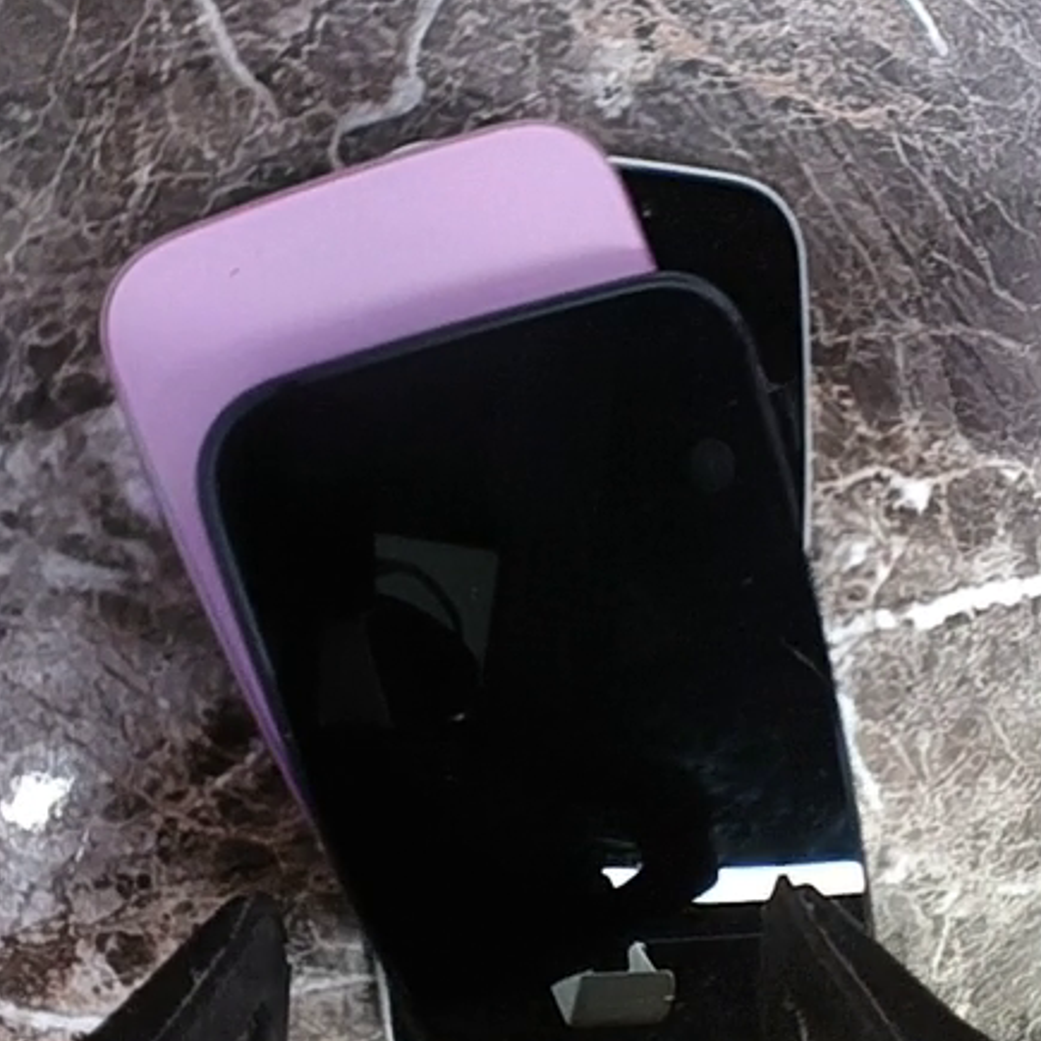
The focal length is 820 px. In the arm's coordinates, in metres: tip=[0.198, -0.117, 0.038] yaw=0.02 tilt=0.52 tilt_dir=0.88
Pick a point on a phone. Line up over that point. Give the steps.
Phone: at (508, 534)
Spot straight below the gripper: (515, 922)
Offset right in the picture ~ 0.000 m
Offset up in the picture ~ 0.050 m
Picture right, in the arm's axes = (cos(yaw), sin(yaw)) = (cos(0.02), sin(0.02)) = (1.000, 0.020)
Picture up, in the arm's axes = (-sin(yaw), cos(yaw)) = (-0.020, 1.000)
Move = offset right * picture right + offset up * picture up = 0.000 * (1.000, 0.020) + 0.050 * (-0.020, 1.000) = (-0.001, 0.050) m
New position = tip + move = (0.198, -0.117) + (-0.001, 0.050) = (0.197, -0.067) m
Distance to move = sqrt((-0.001)**2 + 0.050**2) = 0.050 m
Lined up before the move (within 0.02 m)? 0.050 >= 0.02, so no
